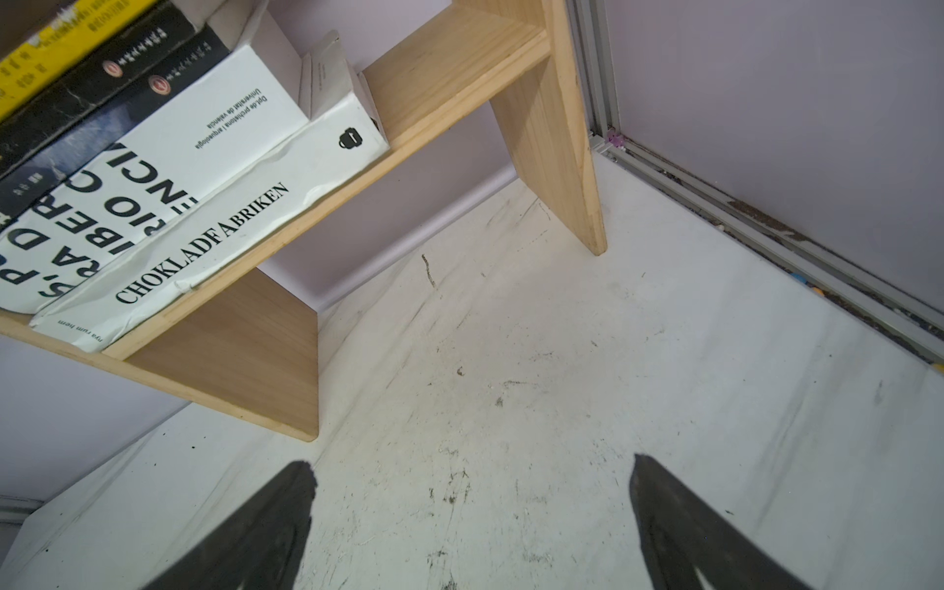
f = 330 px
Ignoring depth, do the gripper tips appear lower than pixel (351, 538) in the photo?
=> No.
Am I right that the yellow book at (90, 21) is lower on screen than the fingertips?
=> No.
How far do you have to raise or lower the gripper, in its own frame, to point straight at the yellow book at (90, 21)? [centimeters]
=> You'd move 11.7 centimeters up.
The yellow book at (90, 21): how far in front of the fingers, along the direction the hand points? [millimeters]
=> The yellow book at (90, 21): 105 millimeters.
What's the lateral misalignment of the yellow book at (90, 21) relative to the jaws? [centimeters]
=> 15.1 centimeters to the left, more or less.
